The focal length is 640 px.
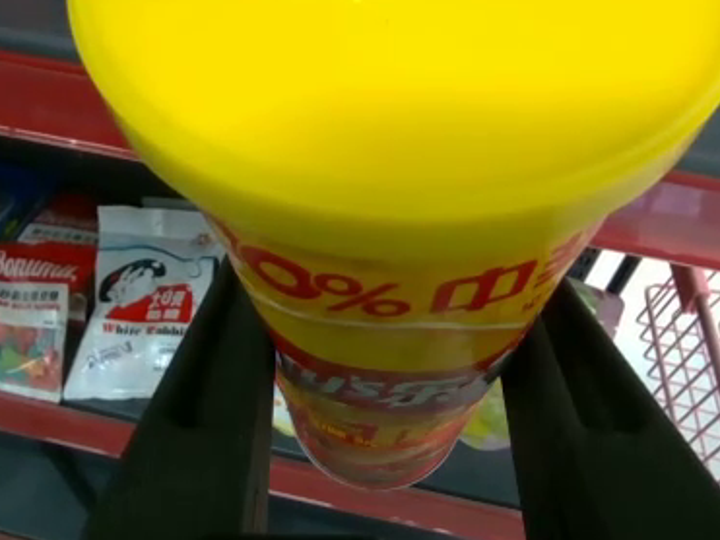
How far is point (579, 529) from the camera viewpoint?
77 mm

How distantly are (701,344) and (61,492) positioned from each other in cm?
88.4

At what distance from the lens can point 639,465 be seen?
0.080 metres

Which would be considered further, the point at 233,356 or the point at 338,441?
the point at 338,441

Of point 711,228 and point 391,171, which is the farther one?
point 711,228

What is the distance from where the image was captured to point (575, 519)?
79 mm

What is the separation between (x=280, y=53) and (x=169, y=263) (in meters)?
0.655

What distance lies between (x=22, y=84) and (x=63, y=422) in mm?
428

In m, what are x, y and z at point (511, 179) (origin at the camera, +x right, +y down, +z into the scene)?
(0.012, -0.007, 0.053)

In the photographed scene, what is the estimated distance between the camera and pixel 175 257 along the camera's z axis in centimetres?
68.5

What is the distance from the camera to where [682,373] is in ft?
1.759

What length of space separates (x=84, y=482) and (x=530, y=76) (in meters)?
1.060

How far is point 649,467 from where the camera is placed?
0.080m

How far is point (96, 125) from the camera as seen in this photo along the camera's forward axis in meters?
0.302

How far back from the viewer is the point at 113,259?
2.224 ft

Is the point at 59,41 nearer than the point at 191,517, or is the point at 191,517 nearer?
the point at 191,517

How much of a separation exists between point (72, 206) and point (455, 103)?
0.789m

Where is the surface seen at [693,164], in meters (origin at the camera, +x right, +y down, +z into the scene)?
(0.140, -0.045, 0.278)

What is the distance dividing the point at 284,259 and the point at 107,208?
0.691 metres

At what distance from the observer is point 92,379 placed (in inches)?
24.82

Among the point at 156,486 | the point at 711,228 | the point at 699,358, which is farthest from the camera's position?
the point at 699,358

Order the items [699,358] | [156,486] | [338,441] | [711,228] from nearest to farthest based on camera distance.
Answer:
[156,486], [338,441], [711,228], [699,358]

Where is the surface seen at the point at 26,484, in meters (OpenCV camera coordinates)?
(-0.504, 0.323, 0.957)
